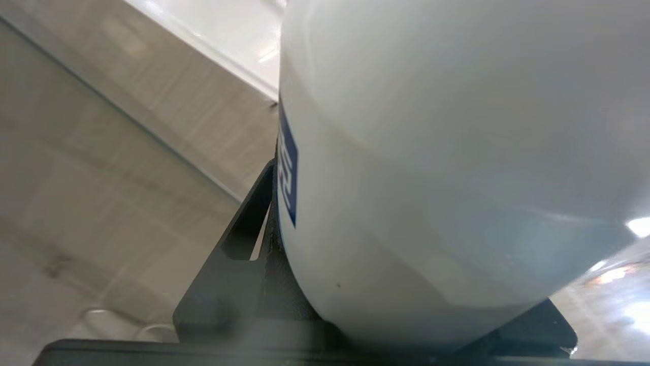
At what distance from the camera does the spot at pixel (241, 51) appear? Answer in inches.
9.9
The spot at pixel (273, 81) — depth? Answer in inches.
10.6
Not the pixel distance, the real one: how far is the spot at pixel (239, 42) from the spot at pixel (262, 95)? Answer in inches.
1.7
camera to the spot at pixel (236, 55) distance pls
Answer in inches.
10.0
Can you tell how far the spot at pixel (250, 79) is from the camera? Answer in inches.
10.4
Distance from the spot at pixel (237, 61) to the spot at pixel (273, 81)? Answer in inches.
1.3
